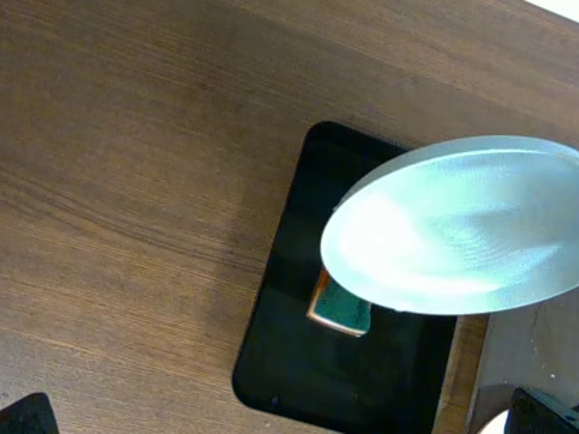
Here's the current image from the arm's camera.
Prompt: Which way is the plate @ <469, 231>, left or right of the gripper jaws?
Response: Right.

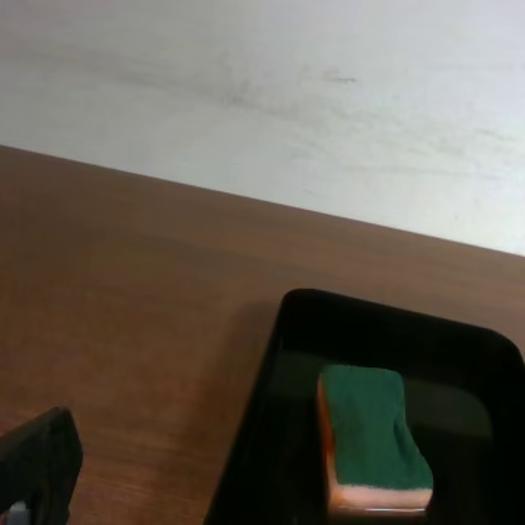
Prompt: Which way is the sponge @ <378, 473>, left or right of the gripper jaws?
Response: Right.

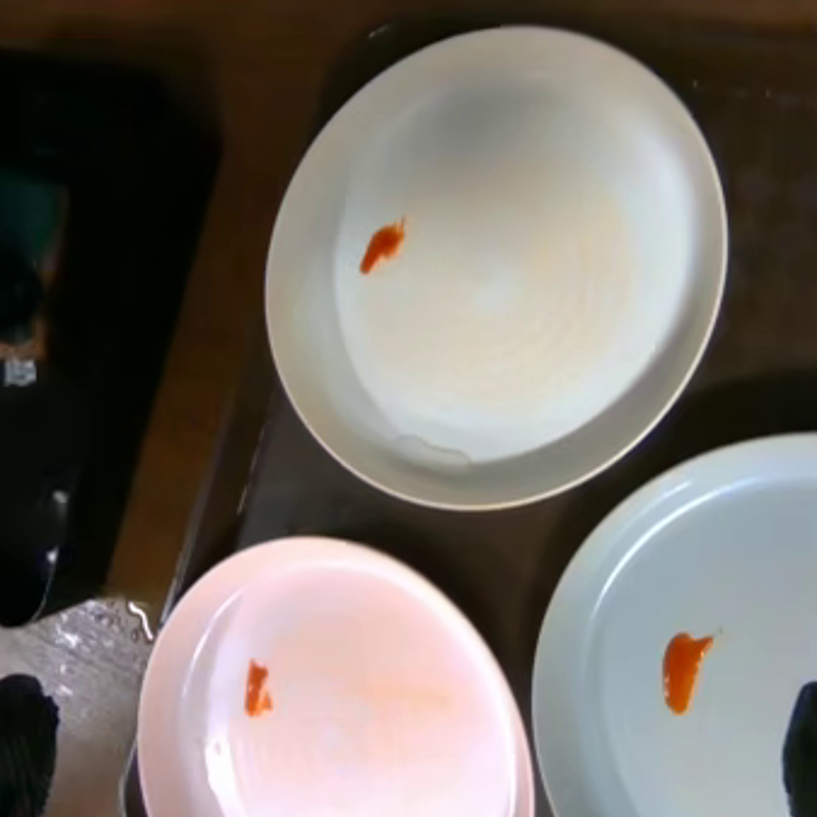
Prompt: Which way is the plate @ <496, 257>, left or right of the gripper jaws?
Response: Right.

